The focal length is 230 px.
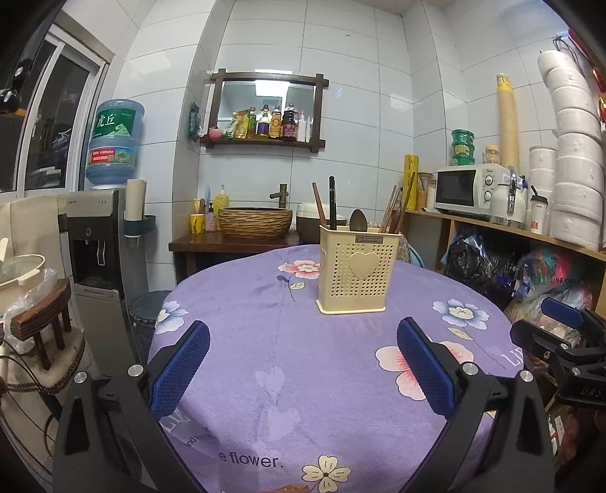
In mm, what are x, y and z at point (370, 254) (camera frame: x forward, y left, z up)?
(395, -117, 0)

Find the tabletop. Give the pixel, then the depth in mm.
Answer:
[246, 341], 313 mm

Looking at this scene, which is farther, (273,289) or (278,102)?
(278,102)

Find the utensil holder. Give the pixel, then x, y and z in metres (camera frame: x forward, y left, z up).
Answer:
(354, 267), at (0.397, -0.088, -0.023)

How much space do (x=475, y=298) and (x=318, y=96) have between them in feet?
4.70

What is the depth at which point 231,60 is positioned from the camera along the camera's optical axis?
1130 millimetres

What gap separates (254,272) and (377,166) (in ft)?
4.11

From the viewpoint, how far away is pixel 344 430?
174mm

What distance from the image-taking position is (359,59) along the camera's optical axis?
124.5 centimetres

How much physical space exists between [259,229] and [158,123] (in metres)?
0.76

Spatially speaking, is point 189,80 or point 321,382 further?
point 189,80

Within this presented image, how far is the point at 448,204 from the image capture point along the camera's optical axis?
105.8 cm

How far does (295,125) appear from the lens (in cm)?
122.4

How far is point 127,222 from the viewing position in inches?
28.60

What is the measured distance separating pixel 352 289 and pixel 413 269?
413 mm

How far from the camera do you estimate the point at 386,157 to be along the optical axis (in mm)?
1462

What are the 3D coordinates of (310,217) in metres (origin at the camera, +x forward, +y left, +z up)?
(0.992, -0.030, 0.159)

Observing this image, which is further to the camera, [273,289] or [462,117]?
[462,117]

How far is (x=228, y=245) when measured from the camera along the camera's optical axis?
0.97 metres
